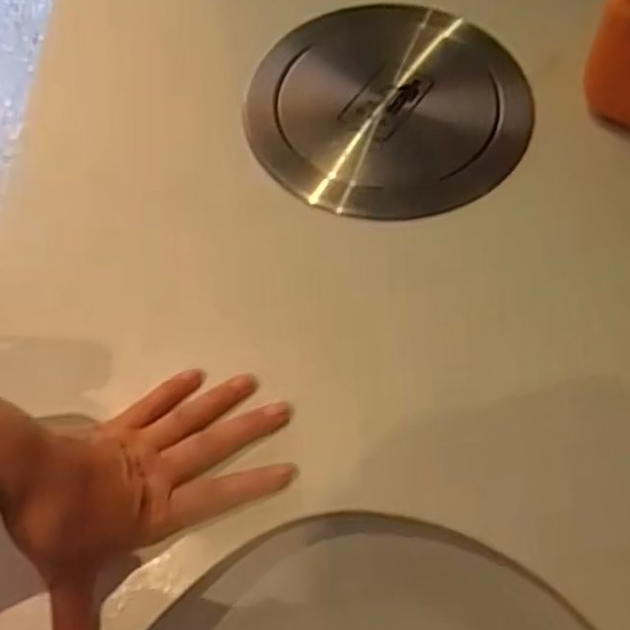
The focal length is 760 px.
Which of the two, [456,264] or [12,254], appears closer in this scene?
[456,264]

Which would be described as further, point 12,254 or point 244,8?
point 12,254

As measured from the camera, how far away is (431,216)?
22.57 inches

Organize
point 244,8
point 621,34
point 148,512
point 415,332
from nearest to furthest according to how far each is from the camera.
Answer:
1. point 148,512
2. point 621,34
3. point 415,332
4. point 244,8

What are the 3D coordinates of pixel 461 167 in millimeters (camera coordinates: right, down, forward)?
(113, -114, 587)

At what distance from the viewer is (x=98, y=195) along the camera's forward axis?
1.056 m

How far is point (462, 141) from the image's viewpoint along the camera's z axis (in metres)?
0.591

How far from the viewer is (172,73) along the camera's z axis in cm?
89.3

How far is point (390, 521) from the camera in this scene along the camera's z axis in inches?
18.73

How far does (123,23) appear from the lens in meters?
0.844

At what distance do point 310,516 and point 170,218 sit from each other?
2.210 feet

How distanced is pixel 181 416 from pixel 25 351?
0.452ft

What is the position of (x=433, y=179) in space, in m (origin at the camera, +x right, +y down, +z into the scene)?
(0.092, -0.105, 0.591)

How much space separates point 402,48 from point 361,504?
37.1 centimetres

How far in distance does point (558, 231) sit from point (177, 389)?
302 mm

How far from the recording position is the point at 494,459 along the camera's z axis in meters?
0.472

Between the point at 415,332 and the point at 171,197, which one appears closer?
the point at 415,332

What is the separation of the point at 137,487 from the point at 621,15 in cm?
45.1

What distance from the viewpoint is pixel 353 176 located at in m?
0.607

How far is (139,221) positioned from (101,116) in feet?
0.520

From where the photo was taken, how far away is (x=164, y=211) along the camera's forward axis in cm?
105.6

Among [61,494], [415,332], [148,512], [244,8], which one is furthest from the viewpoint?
[244,8]

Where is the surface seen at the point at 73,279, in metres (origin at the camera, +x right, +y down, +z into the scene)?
(-0.358, -0.052, 1.131)
